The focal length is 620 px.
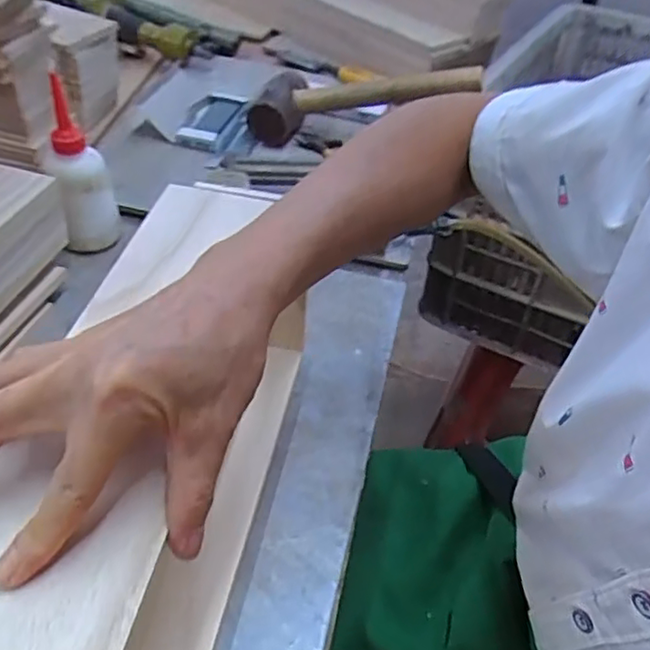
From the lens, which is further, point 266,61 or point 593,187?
point 266,61

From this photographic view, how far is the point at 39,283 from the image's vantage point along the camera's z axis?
55.0 centimetres

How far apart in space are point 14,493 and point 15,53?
0.545m

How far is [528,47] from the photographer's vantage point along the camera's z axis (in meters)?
0.891

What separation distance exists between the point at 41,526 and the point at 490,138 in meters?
0.298

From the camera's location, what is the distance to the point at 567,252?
336mm

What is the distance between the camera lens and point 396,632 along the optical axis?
18.57 inches

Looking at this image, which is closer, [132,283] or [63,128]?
[132,283]

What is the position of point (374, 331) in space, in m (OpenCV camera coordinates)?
(0.047, 0.006, 0.583)

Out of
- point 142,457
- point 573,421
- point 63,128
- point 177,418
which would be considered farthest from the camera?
point 63,128

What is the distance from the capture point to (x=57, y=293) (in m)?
0.576

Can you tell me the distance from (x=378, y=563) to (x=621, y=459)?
278 mm

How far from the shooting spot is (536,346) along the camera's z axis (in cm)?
81.2

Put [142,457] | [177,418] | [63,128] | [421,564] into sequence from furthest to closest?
[63,128], [421,564], [142,457], [177,418]

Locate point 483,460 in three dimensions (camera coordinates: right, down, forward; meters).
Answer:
(0.142, 0.121, 0.553)

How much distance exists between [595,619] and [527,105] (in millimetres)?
277

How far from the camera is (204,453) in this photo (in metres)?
0.259

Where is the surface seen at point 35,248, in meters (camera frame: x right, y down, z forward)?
(-0.250, -0.066, 0.537)

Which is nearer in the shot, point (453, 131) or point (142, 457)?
point (142, 457)

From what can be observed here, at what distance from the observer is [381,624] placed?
18.64 inches

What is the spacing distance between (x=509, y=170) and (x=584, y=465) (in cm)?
16.5

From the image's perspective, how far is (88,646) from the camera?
22.6 cm

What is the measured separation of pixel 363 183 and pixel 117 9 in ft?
2.484
